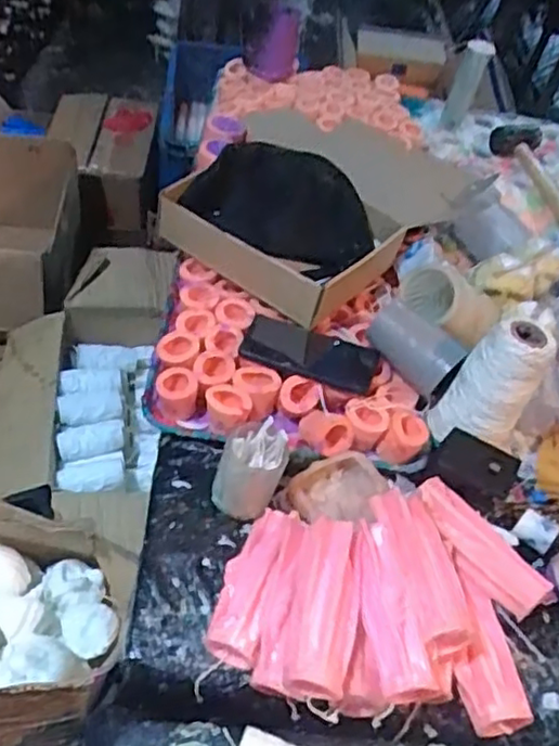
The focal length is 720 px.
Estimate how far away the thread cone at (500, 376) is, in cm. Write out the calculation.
Endpoints: (505, 319), (440, 442)
True size ≈ 15.8 cm
Size in the image = √((505 − 440)² + (442 − 319)²) = 139 px
Depth = focal length × true size ÷ size in the image = 720 × 15.8 ÷ 139 = 81.8 cm
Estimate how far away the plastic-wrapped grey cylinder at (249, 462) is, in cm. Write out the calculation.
Endpoints: (271, 416), (235, 519)
True size ≈ 11.7 cm
Size in the image = √((271 − 235)² + (519 − 416)²) = 109 px
Depth = focal length × true size ÷ size in the image = 720 × 11.7 ÷ 109 = 77.3 cm
